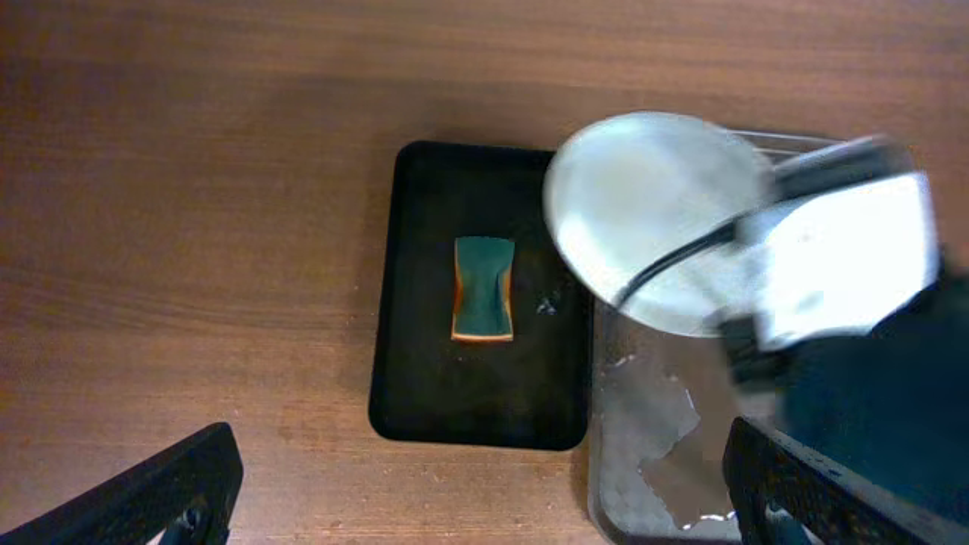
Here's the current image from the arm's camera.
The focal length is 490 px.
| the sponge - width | 4.9 cm |
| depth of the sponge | 45.9 cm |
